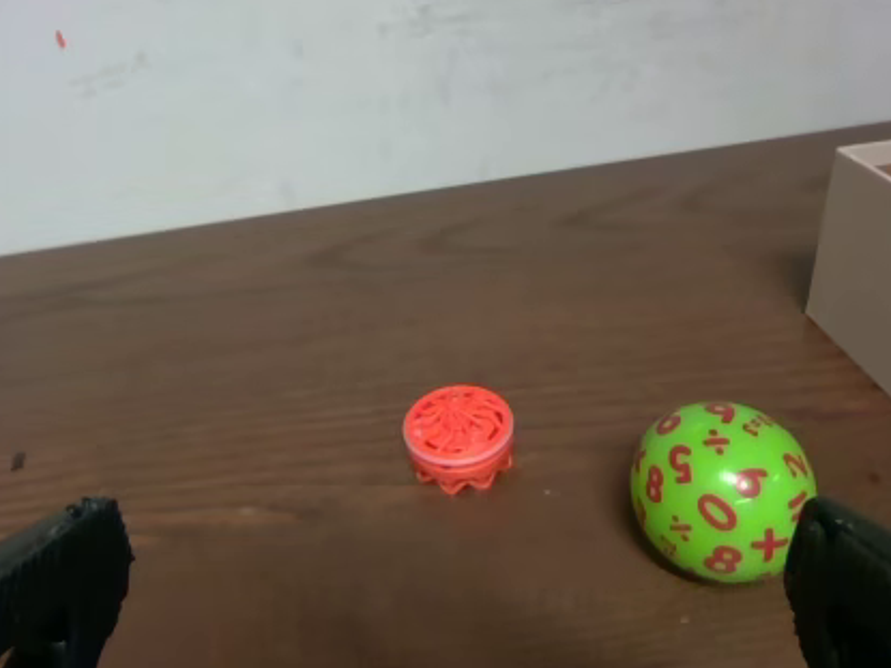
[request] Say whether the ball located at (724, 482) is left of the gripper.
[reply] no
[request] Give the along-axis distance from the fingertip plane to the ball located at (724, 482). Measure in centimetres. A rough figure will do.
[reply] approx. 11 cm
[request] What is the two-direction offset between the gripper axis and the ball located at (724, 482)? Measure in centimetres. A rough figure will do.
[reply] right 9 cm / down 9 cm
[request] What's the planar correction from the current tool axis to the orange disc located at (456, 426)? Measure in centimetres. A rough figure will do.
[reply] right 1 cm / down 13 cm
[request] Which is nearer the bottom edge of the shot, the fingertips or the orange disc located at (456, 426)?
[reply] the fingertips
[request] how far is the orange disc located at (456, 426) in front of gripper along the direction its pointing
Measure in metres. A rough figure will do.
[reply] approx. 0.19 m
